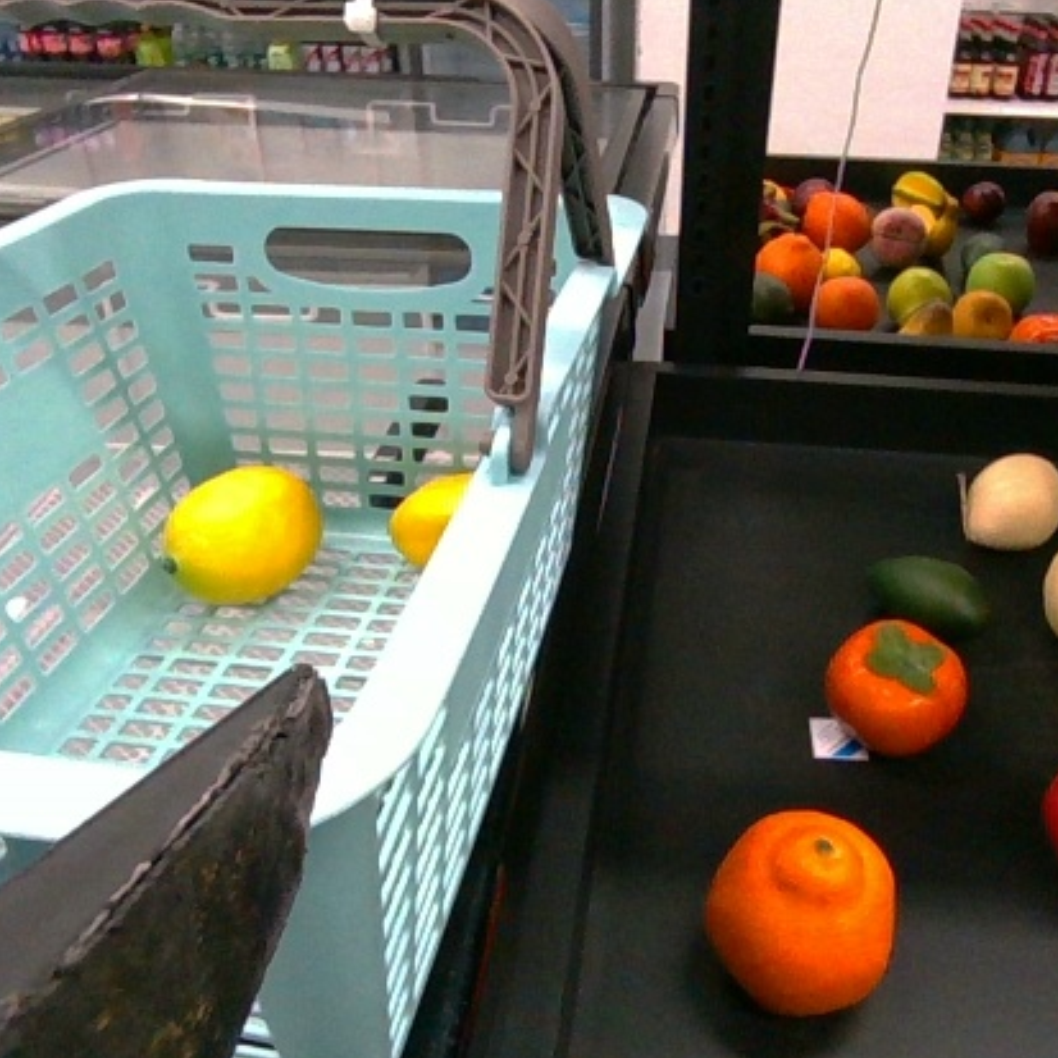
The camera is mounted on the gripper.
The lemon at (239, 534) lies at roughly 49.1 cm from the camera.
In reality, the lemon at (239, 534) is 7.6 cm wide.
